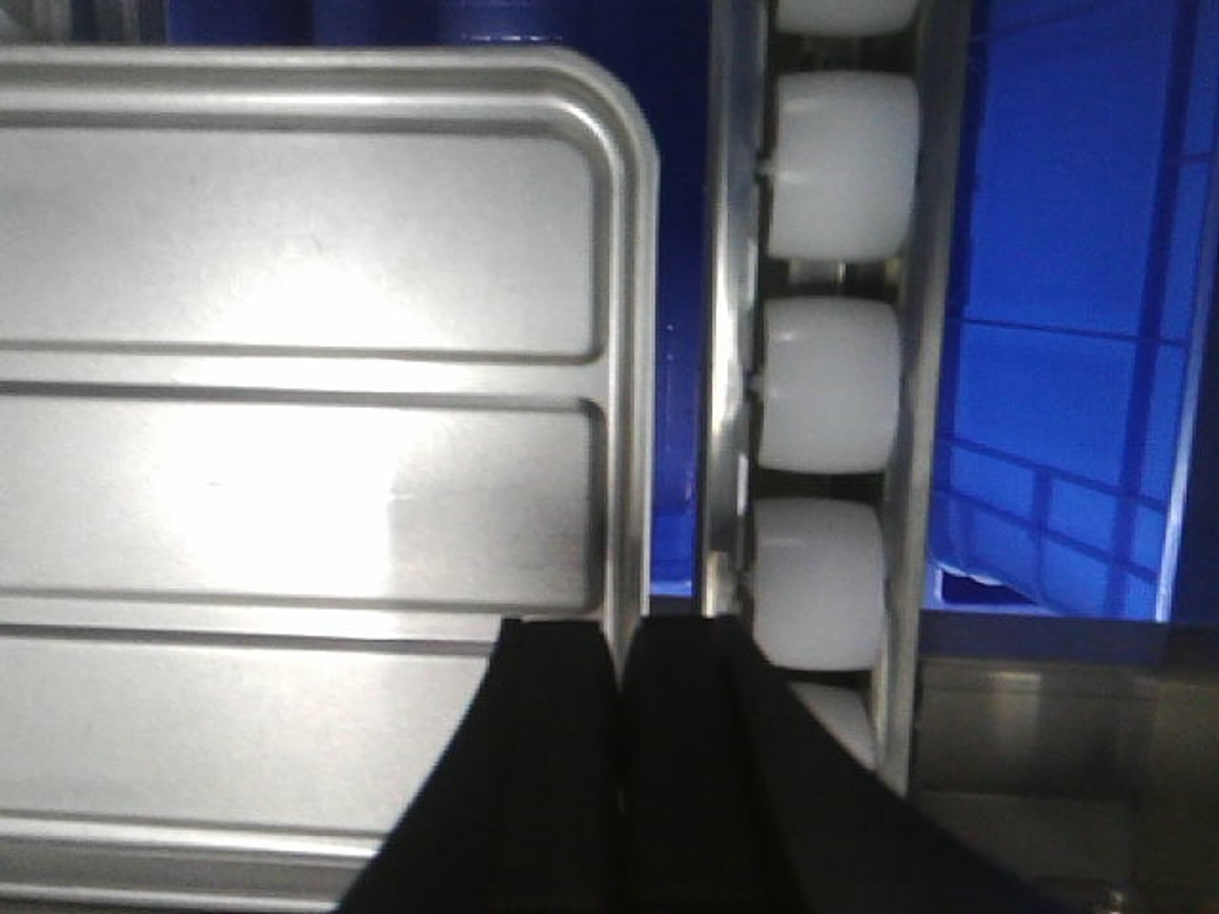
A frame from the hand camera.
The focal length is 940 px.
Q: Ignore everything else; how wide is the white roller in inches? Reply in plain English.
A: The real width of the white roller is roughly 0.9 inches.
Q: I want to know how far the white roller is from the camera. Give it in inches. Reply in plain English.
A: Along the camera's viewing axis, the white roller is 6.4 inches out.
